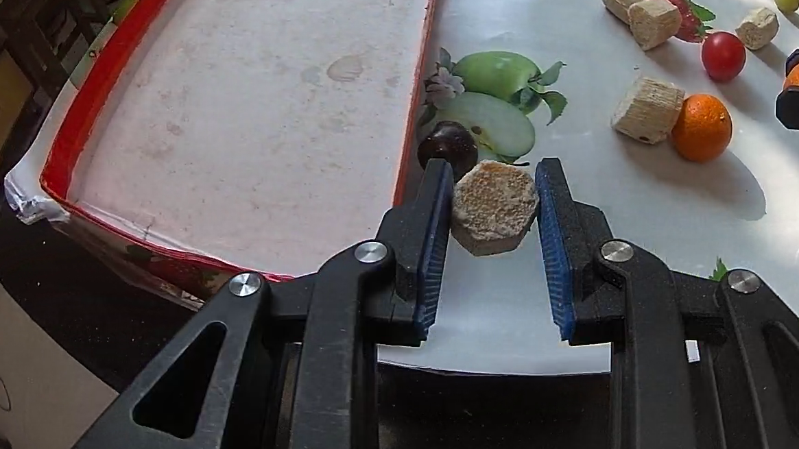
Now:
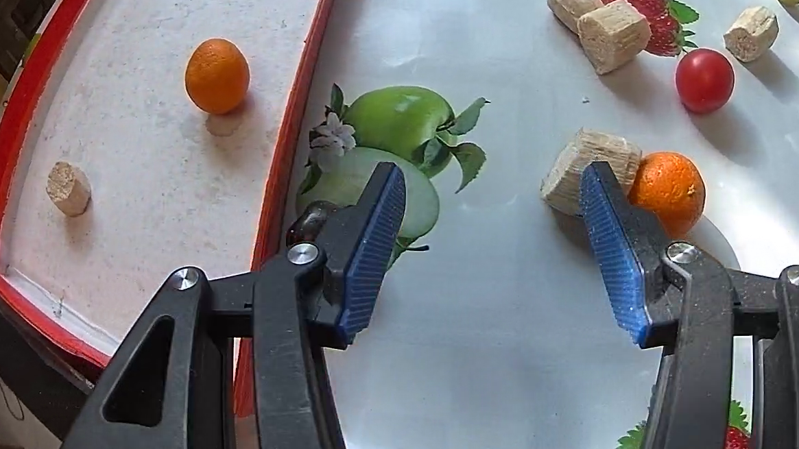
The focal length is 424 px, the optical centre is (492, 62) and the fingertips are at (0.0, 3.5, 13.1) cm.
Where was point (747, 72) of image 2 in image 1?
[755, 56]
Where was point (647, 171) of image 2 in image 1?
[690, 103]
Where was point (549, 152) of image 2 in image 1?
[613, 99]
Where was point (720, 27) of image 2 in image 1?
[732, 23]
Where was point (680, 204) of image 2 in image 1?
[716, 126]
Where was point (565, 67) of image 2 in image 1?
[618, 44]
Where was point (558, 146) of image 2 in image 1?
[619, 95]
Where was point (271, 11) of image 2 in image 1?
out of view
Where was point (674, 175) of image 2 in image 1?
[709, 104]
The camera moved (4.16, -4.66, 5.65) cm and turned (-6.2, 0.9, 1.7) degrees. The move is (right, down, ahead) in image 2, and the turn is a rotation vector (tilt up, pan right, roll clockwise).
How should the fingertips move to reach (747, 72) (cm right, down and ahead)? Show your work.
Same point in image 1: (755, 56)
Lens distortion: noticeable, but triangulation still works here
Without the rotation = (755, 56) rotated by (6.2, -0.9, -1.7) degrees = (747, 2)
Shift in y = 2 - 72 = -70 px
Pixels from centre = 2 - 62 = -60 px
Depth = (focal length · move down - pixels from centre · move ahead) / shift = (424 · (-4.66) - (-60) · 5.65) / (-70) = (-1975.84 - (-339)) / (-70) = -1636.84 / (-70) = 23.4 cm
Right of the camera ≈ 16.3 cm
Down from the camera ≈ 0.6 cm
From the fingertips = (right, down, depth) - fingertips = (16.3, 0.6, 23.4) - (0.0, 3.5, 13.1) = (16.3, -2.9, 10.3) cm
Between the fingers? no
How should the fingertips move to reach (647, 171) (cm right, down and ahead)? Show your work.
Same point in image 1: (690, 103)
Lens distortion: noticeable, but triangulation still works here
Without the rotation = (690, 103) rotated by (6.2, -0.9, -1.7) degrees = (682, 51)
Shift in y = 51 - 171 = -120 px
Pixels from centre = 51 - 62 = -11 px
Depth = (focal length · move down - pixels from centre · move ahead) / shift = (424 · (-4.66) - (-11) · 5.65) / (-120) = (-1975.84 - (-62.15)) / (-120) = -1913.69 / (-120) = 15.9 cm
Right of the camera ≈ 6.3 cm
Down from the camera ≈ 4.4 cm
From the fingertips = (right, down, depth) - fingertips = (6.3, 4.4, 15.9) - (0.0, 3.5, 13.1) = (6.3, 0.9, 2.8) cm
Between the fingers? no
